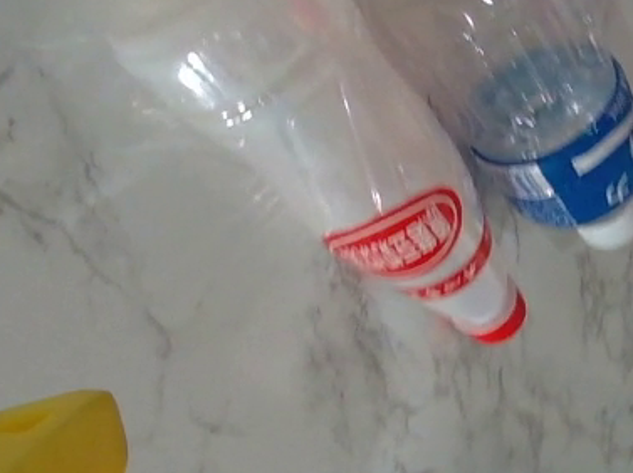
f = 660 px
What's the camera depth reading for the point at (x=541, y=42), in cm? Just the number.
28.7
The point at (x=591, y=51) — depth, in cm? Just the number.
24.0
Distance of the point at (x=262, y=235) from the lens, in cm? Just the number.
23.1
